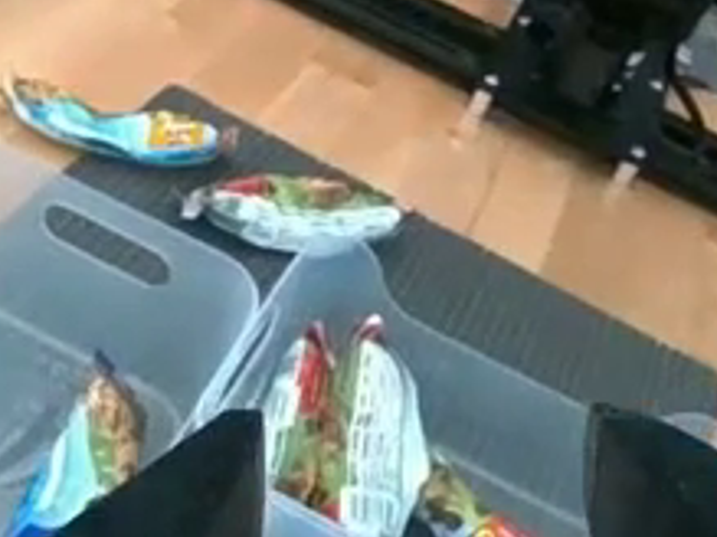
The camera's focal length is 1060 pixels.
Input: How far from the camera would you say the point at 299,515 is? (Unit: millimetres)
Output: 341mm.
Input: What depth would a depth sensor at the camera report for the point at 178,499? (Unit: millimetres)
Output: 80mm, roughly.
Input: Now determine: the point at 220,40 or the point at 512,522, which is farther from the camera?
Output: The point at 220,40 is deeper.
Input: Which is farther away in this picture, the point at 325,142 or the point at 273,446?
Output: The point at 325,142, by depth.
Input: Has the point at 702,214 got more than 500mm of space between it and the camera? Answer yes or no.
Output: Yes
